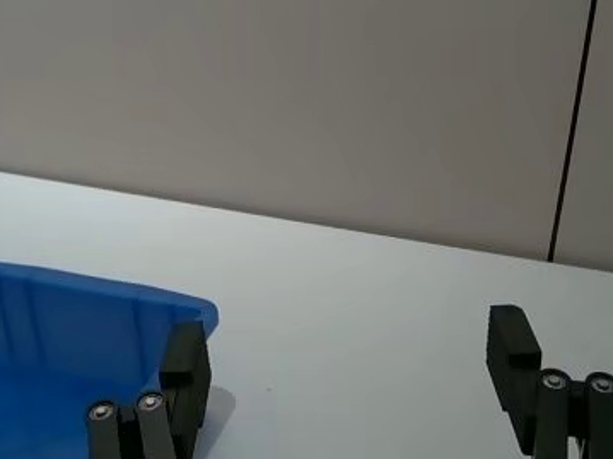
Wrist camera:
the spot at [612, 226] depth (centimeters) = 55
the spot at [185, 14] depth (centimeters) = 58
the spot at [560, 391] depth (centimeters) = 15
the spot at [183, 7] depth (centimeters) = 58
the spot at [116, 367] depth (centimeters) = 43
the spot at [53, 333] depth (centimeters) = 43
